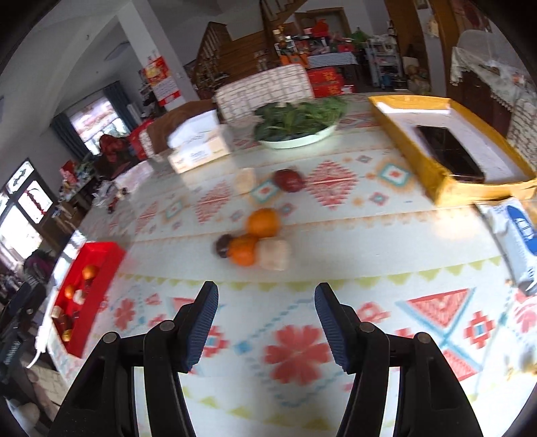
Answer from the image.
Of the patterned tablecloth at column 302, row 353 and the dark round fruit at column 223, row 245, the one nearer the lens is the patterned tablecloth.
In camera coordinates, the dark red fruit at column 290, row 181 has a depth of 251 mm.
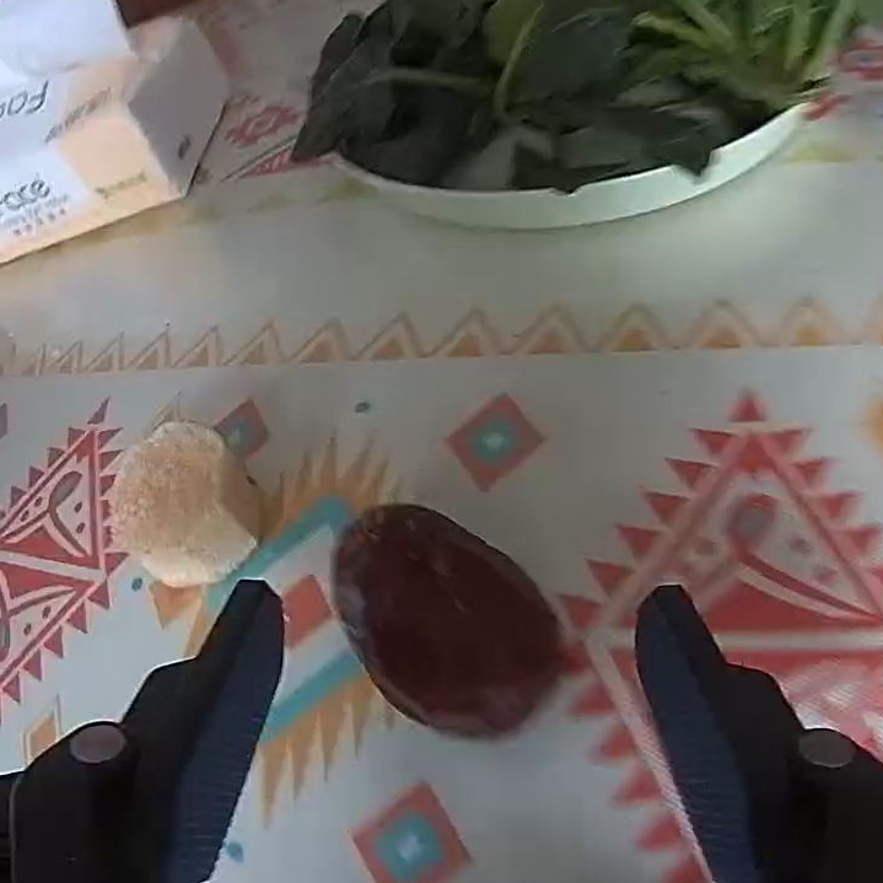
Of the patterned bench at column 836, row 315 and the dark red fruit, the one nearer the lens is the dark red fruit.
